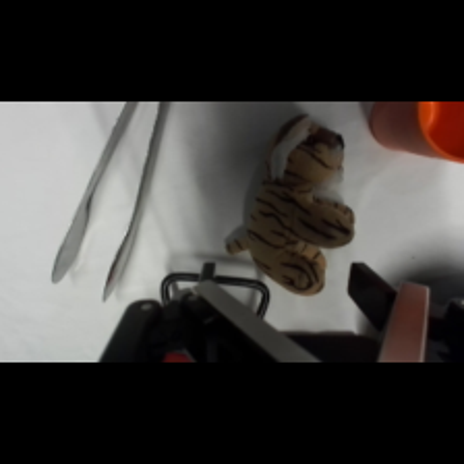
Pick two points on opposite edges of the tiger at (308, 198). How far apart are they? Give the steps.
Real span ~ 12.2 cm
Edges: (272, 279), (337, 135)
Span in pixels = sqrt((337 - 272)**2 + (279 - 135)**2) = 158 px
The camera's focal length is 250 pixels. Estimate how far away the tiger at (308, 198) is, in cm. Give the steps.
Distance from the camera = focal length * real span / span in pixels = 250 * 12.2 / 158 = 19.3 cm
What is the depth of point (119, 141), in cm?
23.8
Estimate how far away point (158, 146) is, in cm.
23.7
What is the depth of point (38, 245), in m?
0.27
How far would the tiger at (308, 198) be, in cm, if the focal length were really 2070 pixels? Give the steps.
Distance from the camera = focal length * real span / span in pixels = 2070 * 12.2 / 158 = 159.8 cm
